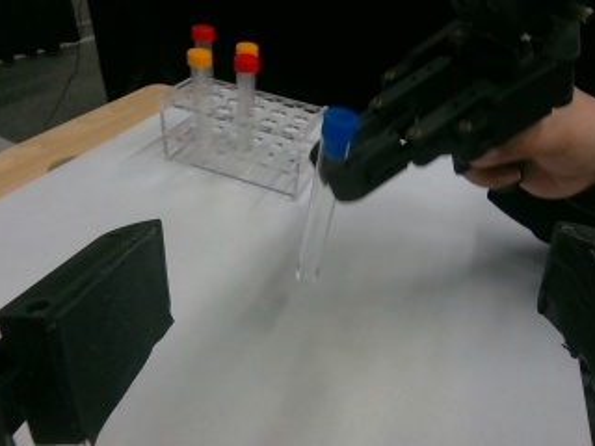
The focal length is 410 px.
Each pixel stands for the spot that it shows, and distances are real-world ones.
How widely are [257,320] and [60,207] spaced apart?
21.5 cm

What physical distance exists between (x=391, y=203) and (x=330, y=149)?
25.2cm

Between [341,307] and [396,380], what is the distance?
0.224ft

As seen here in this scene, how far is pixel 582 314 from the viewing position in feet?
0.25

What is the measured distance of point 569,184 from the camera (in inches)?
9.89

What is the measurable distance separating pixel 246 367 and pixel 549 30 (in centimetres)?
25.4

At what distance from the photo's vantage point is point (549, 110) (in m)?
0.19

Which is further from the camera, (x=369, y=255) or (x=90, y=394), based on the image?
(x=369, y=255)

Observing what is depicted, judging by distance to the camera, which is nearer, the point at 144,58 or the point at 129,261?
the point at 129,261

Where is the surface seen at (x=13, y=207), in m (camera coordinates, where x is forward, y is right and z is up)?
(0.365, -0.249, 0.014)

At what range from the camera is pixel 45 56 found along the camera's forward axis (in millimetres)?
2214

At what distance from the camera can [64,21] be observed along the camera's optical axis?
223.8cm

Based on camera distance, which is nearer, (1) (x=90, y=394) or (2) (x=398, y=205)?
(1) (x=90, y=394)

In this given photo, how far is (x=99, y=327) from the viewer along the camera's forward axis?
68 millimetres

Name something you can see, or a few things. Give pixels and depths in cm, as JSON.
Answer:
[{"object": "tube", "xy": [318, 223], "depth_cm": 21.9}]

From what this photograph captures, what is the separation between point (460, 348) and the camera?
0.29 m

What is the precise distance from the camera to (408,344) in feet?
0.96

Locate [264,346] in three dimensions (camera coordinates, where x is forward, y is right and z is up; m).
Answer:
(0.282, -0.022, -0.086)
